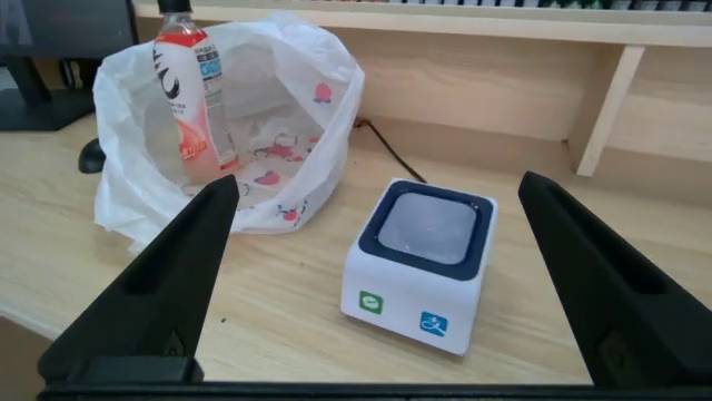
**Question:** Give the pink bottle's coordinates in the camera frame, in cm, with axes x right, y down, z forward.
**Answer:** (-17.0, -10.8, 40.6)

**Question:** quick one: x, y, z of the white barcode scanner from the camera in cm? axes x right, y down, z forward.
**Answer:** (4.9, 4.5, 25.6)

